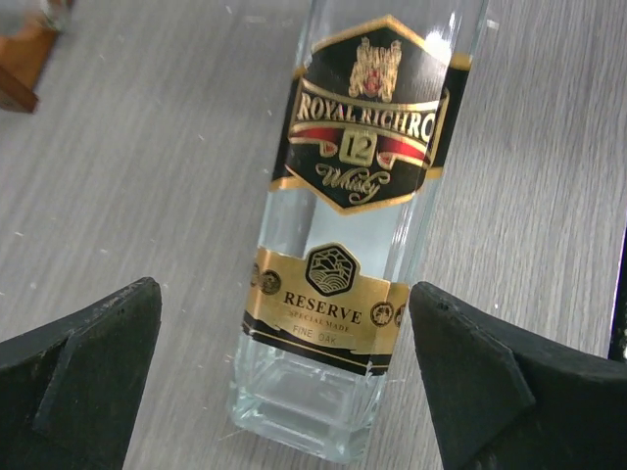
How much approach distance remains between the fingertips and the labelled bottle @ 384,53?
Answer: 0.068 m
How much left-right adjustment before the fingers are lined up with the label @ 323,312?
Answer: 0.015 m to the right
